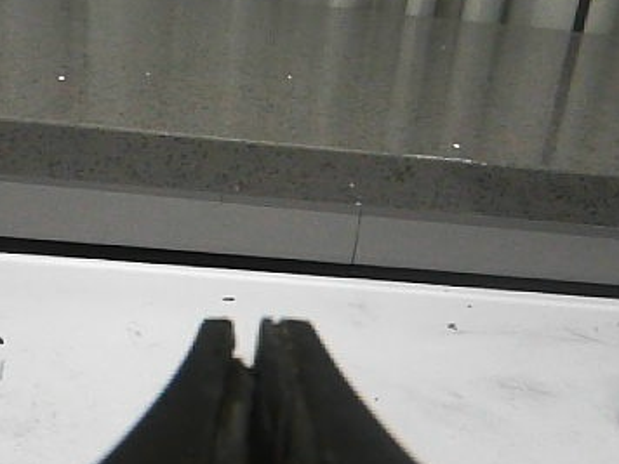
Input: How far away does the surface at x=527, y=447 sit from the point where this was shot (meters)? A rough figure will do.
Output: About 0.46 meters
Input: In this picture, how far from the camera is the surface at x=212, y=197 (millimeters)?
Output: About 579 millimeters
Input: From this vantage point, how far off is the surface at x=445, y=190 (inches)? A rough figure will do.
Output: About 23 inches
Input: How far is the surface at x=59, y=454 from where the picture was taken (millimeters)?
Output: About 399 millimeters
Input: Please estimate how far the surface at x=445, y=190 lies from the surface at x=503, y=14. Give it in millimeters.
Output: About 717 millimeters
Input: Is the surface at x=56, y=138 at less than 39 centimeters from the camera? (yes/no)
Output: No
